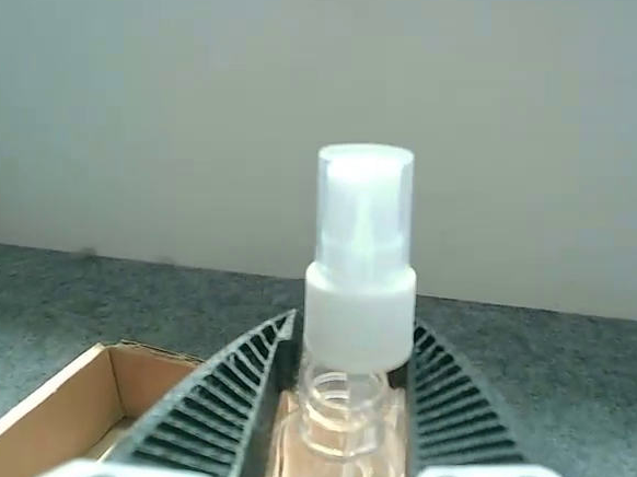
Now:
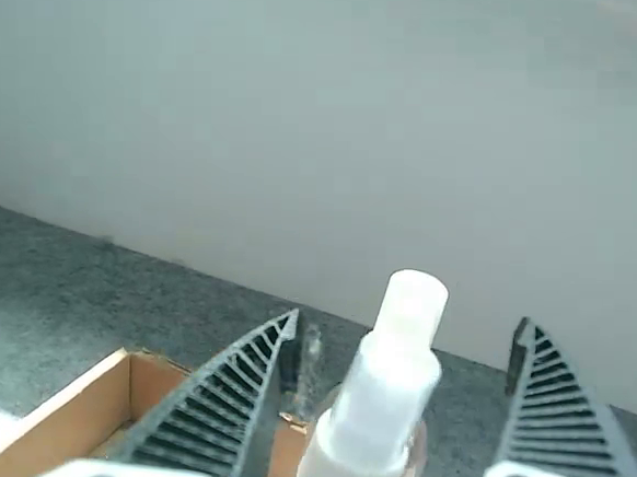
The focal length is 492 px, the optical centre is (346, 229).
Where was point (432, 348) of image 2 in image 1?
[441, 298]
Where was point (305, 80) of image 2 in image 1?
[251, 39]
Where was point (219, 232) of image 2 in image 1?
[199, 221]
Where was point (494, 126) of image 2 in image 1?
[456, 46]
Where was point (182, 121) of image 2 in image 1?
[135, 112]
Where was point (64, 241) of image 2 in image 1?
[44, 261]
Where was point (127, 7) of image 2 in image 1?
[55, 3]
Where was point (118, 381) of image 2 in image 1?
[101, 377]
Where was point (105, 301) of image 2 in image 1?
[91, 310]
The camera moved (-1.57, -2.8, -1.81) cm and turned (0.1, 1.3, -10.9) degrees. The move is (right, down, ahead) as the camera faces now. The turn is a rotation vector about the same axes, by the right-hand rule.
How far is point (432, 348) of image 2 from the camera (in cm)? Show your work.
Match in image 1: (441, 298)
Lens distortion: small
With the camera's turn undone = (441, 298) rotated by (-0.1, -1.3, 10.9) degrees = (415, 314)
Parallax in y = 314 - 348 = -34 px
Pixels from centre = 314 - 229 = 85 px
Depth = (focal length * move down - pixels from centre * move ahead) / parallax = (492 * (-2.8) - 85 * (-1.81)) / (-34) = (-1377.6 - (-153.85)) / (-34) = -1223.75 / (-34) = 36.0 cm
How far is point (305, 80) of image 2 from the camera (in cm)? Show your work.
Match in image 1: (251, 39)
Lens distortion: small
With the camera's turn undone = (251, 39) rotated by (-0.1, -1.3, 10.9) degrees = (277, 24)
Parallax in y = 24 - 80 = -56 px
Pixels from centre = 24 - 229 = -205 px
Depth = (focal length * move down - pixels from centre * move ahead) / parallax = (492 * (-2.8) - (-205) * (-1.81)) / (-56) = (-1377.6 - 371.05) / (-56) = -1748.65 / (-56) = 31.2 cm
